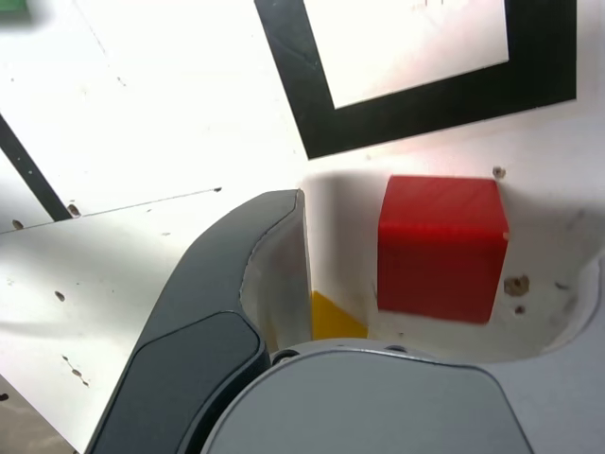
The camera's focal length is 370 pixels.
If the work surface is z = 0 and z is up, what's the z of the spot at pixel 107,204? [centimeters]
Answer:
0.0 cm
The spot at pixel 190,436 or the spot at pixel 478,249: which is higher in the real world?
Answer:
The spot at pixel 190,436
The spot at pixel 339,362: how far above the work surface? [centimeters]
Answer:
10.7 cm
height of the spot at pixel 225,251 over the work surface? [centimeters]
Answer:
8.0 cm
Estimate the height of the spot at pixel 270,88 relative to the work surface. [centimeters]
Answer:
0.0 cm
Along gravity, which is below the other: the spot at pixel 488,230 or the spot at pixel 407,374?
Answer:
The spot at pixel 488,230
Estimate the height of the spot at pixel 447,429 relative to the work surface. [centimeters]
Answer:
11.4 cm
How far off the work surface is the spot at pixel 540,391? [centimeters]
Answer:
10.4 cm
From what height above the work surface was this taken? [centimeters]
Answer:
14.6 cm
